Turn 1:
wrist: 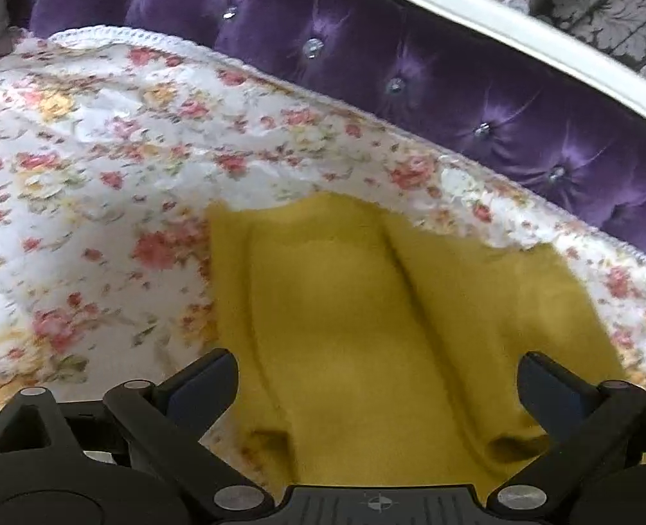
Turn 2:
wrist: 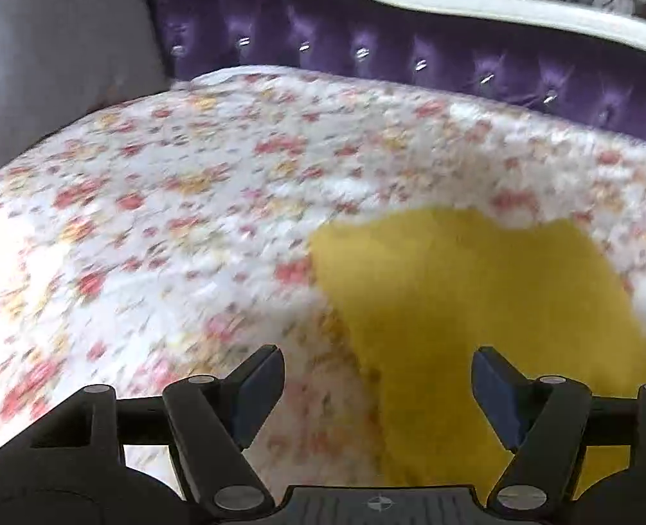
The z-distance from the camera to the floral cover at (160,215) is 0.379 metres.
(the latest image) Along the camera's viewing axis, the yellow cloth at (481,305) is 0.310 metres out.
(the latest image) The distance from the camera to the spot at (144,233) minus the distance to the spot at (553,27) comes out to -0.206 metres.
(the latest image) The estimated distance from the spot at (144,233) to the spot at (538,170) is 0.411 metres.
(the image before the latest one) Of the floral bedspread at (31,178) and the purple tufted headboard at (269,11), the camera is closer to the floral bedspread.
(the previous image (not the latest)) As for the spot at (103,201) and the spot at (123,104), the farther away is the spot at (123,104).
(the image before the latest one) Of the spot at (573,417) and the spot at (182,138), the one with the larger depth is the spot at (182,138).
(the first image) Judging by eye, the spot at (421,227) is 0.342 metres from the camera.
